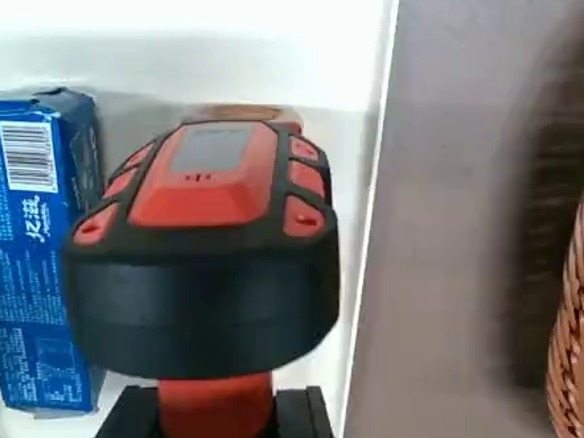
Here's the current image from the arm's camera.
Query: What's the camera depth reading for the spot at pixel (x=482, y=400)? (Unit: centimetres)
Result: 36.5
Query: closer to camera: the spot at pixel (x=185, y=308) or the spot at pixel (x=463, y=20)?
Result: spot at pixel (x=185, y=308)
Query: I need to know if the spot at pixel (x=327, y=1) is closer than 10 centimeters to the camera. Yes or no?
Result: no
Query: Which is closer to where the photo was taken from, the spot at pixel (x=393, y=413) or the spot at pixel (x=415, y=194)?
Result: spot at pixel (x=415, y=194)
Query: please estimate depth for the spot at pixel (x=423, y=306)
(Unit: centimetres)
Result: 33.5
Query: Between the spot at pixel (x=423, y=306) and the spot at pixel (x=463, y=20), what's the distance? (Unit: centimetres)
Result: 17.0
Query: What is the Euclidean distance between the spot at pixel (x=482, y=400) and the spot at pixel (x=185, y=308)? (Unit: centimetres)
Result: 34.0
